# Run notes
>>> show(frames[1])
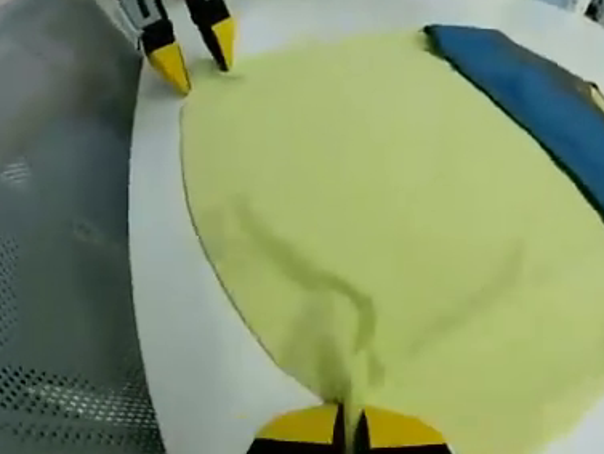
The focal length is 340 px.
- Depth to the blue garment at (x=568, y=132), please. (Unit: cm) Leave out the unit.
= 21.0
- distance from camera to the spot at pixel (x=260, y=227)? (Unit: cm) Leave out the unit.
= 16.9
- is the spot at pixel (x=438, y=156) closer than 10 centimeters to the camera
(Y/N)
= N.
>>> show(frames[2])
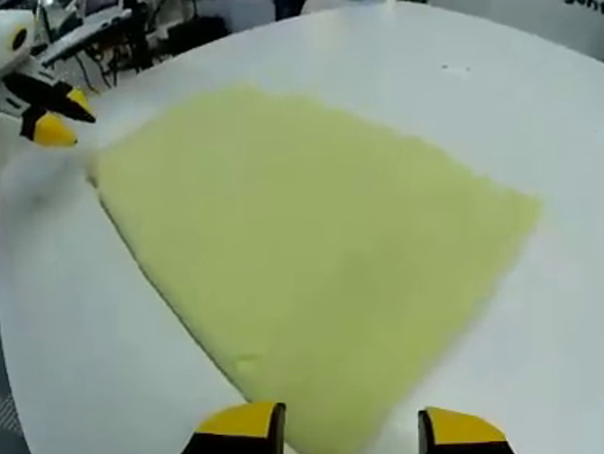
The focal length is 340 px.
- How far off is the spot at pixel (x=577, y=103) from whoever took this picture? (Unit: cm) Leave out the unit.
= 34.7
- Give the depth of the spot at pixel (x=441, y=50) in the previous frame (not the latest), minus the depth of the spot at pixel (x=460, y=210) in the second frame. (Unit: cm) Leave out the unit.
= 7.7
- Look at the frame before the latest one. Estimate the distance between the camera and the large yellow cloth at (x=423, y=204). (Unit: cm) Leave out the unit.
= 17.2
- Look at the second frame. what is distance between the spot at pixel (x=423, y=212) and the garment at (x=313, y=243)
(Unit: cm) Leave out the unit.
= 7.5
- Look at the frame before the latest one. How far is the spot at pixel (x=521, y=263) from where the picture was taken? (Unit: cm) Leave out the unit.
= 14.6
